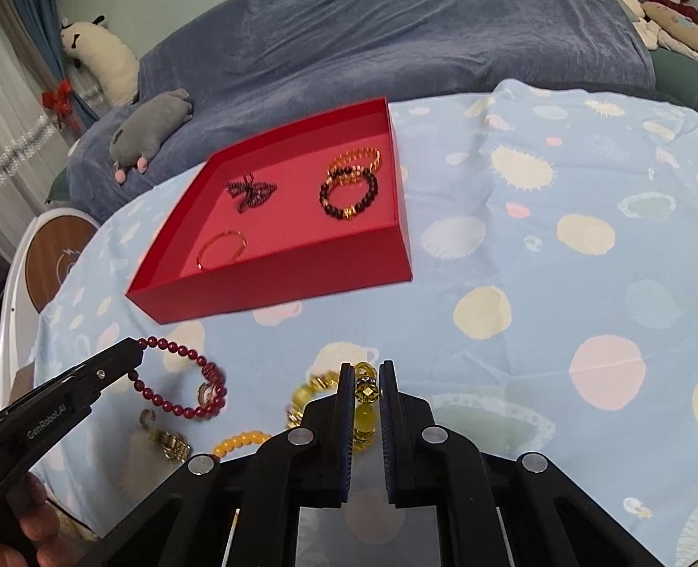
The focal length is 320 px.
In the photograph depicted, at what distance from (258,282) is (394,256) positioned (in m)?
0.092

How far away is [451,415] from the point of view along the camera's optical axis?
5.71 inches

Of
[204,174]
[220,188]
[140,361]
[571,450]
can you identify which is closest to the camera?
[571,450]

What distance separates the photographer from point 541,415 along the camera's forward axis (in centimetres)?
12.7

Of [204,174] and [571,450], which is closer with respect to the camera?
[571,450]

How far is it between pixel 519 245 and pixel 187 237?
322 millimetres

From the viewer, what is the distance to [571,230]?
7.40 inches

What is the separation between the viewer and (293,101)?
816mm

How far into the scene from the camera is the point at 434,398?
154 mm

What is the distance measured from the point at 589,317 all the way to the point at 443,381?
0.094m

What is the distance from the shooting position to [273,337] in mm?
214

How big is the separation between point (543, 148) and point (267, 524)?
345 millimetres

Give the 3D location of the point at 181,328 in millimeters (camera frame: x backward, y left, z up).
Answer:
(-255, 147, -38)

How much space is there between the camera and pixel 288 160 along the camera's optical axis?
386 millimetres

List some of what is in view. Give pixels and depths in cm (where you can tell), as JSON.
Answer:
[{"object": "spotted blue cloth", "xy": [600, 267], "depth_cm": 16.2}, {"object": "dark red bead bracelet", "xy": [178, 379]}]

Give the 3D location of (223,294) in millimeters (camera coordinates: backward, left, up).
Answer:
(-224, 92, -7)

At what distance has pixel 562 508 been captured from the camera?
0.045 m

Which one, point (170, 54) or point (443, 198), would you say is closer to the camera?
point (443, 198)
